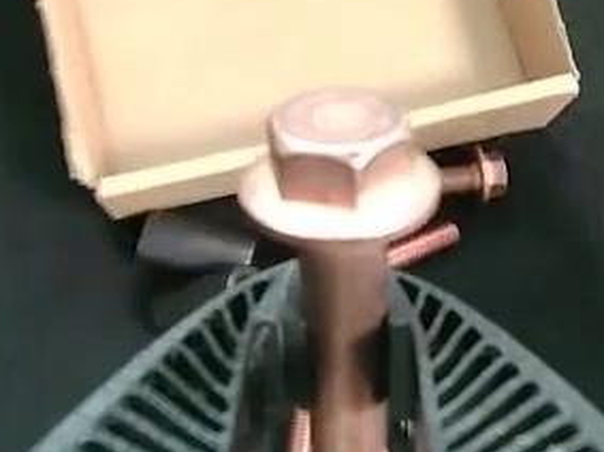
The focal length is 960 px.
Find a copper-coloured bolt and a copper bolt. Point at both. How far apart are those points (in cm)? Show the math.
Copper-coloured bolt: at (346, 182), depth ≈ 10.8 cm
Copper bolt: at (483, 178), depth ≈ 33.7 cm
Offset across the image ≈ 2.5 cm
Depth offset = 33.7 − 10.8 = 22.9 cm
Distance = √(offset across the image² + depth offset²) = √(2.5² + 22.9²) = 23.0 cm
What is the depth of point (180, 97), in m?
0.341
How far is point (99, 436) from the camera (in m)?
0.095
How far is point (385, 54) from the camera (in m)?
0.357
